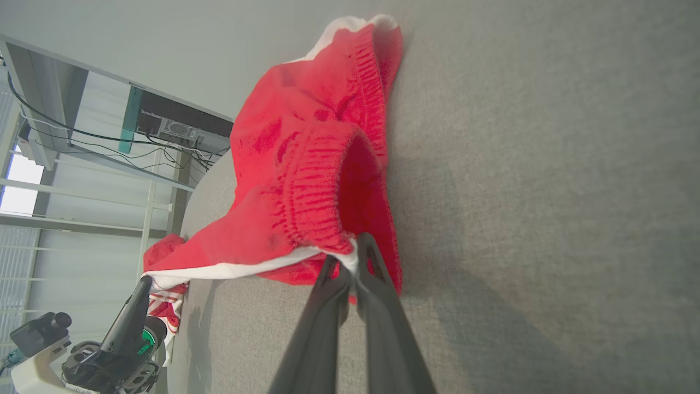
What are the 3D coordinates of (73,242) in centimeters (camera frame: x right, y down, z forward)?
(-136.9, 22.7, 129.7)

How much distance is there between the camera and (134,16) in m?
0.466

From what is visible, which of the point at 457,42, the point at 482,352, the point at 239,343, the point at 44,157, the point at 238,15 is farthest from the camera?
the point at 44,157

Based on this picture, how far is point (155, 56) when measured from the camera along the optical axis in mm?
551

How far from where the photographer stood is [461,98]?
160 mm

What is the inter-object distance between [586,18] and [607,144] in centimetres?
6.7

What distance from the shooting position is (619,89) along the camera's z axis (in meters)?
0.109

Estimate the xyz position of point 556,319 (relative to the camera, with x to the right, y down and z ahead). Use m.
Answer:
(0.082, 0.049, 0.105)

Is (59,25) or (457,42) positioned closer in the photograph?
(457,42)

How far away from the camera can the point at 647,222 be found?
0.306 ft

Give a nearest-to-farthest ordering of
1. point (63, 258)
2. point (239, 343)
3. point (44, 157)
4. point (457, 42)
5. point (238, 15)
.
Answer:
point (457, 42), point (239, 343), point (238, 15), point (44, 157), point (63, 258)

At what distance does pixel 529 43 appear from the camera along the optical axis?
5.52 inches

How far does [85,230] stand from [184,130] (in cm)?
83.6

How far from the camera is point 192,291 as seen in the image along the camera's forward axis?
419mm

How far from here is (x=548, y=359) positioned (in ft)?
0.340

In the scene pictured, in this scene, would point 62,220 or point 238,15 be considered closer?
point 238,15

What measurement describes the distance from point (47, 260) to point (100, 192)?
390 mm

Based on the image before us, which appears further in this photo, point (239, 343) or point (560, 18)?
point (239, 343)

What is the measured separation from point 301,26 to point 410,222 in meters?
0.482

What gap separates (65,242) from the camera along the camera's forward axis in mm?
1280

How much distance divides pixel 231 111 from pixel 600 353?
78.9 cm

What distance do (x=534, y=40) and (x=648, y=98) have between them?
0.201 feet

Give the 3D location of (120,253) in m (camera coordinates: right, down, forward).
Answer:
(-1.210, 0.300, 1.401)
